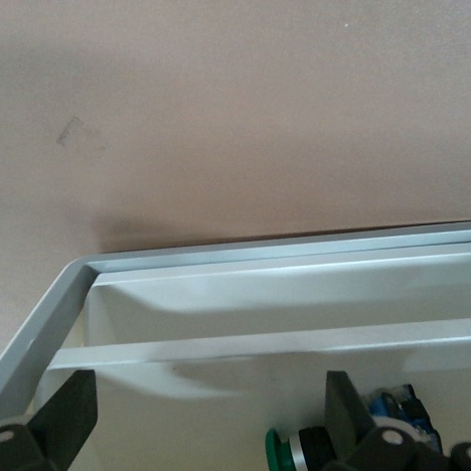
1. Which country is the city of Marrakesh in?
Morocco
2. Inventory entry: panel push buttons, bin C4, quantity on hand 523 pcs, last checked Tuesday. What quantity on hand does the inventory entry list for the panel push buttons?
523 pcs
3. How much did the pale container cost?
The photo can't tell me its price.
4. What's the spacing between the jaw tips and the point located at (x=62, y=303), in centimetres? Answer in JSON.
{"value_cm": 9.9}
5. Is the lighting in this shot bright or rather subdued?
Rather subdued, with soft shadows
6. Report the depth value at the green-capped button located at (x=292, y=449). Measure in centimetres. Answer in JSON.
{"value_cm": 19.1}
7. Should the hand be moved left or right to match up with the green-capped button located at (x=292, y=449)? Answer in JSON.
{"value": "right"}
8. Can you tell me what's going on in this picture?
A pale, divided tray or bin with a grey rim sits on a plain brownish surface, with a green-ended part and a blue and black part inside it and dark gripper fingers at the bottom edge.
